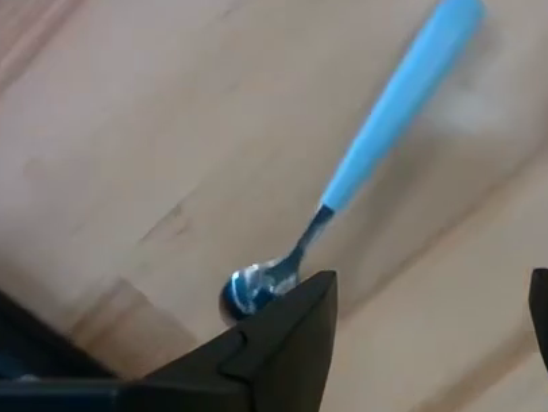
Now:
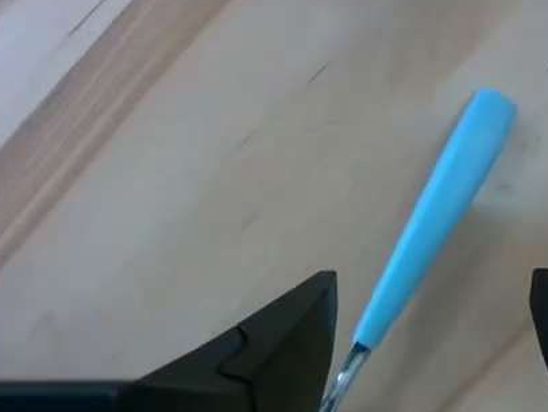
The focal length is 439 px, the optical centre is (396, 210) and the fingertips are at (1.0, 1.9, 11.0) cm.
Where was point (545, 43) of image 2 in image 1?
out of view
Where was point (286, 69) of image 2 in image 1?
out of view
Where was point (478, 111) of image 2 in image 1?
[449, 7]
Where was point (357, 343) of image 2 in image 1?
[323, 206]
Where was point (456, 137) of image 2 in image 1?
[426, 29]
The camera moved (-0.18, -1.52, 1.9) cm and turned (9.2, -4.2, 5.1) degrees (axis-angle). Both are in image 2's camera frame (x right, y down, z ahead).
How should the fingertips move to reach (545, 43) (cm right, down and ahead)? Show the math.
Match in image 1: out of view, so can't triangulate
Depth ≈ 14.0 cm
Right of the camera = (x - centre x) × depth / focal length = (545 - 396) × 14.0 / 439 = 4.8 cm
Down from the camera = (y - centre y) × depth / focal length = (43 - 210) × 14.0 / 439 = -5.3 cm
Offset = (right, down, depth) - fingertips = (4.8, -5.3, 14.0) - (1.0, 1.9, 11.0) = (3.8, -7.2, 3.0) cm
If I closed now, would that point be between the fingertips? no
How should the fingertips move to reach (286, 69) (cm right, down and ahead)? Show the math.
Match in image 1: out of view, so can't triangulate
Depth ≈ 13.7 cm
Right of the camera = (x - centre x) × depth / focal length = (286 - 396) × 13.7 / 439 = -3.4 cm
Down from the camera = (y - centre y) × depth / focal length = (69 - 210) × 13.7 / 439 = -4.4 cm
Offset = (right, down, depth) - fingertips = (-3.4, -4.4, 13.7) - (1.0, 1.9, 11.0) = (-4.4, -6.3, 2.7) cm
If I closed now, would that point be between the fingertips? no
